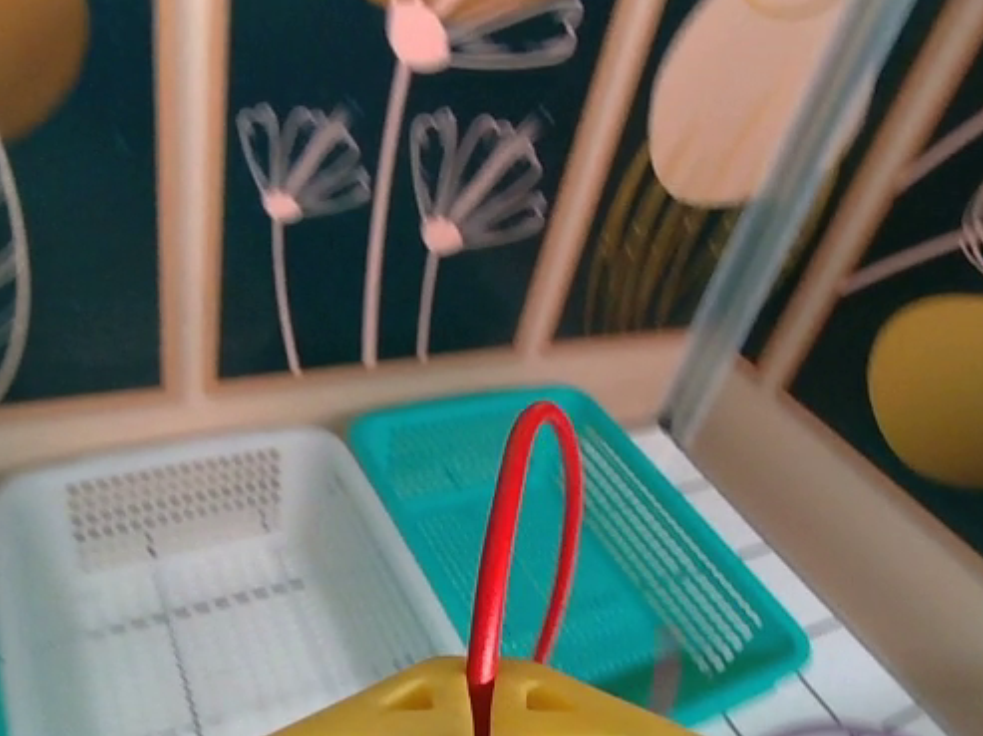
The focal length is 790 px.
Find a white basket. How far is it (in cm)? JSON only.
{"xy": [198, 593], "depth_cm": 63.7}
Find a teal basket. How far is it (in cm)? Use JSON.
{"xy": [658, 579], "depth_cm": 71.2}
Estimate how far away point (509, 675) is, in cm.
8.5
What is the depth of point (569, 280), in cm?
79.6
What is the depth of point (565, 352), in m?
0.863
